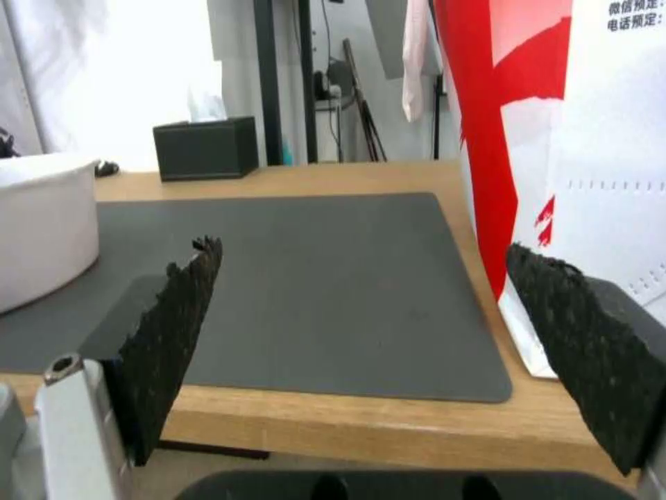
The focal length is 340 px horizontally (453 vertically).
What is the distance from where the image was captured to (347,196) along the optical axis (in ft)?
1.959

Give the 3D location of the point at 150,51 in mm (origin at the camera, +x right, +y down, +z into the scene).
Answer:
(-463, -371, 844)

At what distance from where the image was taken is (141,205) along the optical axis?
2.065ft

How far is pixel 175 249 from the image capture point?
0.452 metres

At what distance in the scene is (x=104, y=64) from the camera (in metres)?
0.869

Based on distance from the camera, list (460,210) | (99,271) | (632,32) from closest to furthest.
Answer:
(632,32) → (99,271) → (460,210)

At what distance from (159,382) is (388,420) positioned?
0.538ft

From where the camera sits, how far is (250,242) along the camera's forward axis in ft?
1.496

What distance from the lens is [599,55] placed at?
0.579 feet

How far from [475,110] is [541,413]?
0.158 meters

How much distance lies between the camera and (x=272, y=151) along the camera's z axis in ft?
3.300

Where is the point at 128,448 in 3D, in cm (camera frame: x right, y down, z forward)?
(-4.8, 3.5, 7.8)

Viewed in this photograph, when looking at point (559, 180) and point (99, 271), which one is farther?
point (99, 271)

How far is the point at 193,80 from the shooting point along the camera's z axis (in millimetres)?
779

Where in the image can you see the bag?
[610, 139]

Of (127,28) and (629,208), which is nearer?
(629,208)

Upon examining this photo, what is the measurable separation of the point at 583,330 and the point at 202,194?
677mm

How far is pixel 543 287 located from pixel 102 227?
63.2 cm
